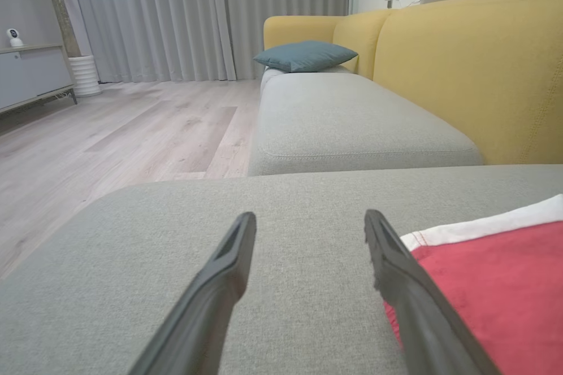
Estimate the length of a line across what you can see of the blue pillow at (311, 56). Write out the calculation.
Real size ≈ 62.7 cm
Endpoints: (256, 56), (355, 56)
Apparent size = 355 - 256 = 99 px
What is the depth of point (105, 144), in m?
1.564
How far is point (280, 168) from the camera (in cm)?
59.9
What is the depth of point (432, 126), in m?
0.713
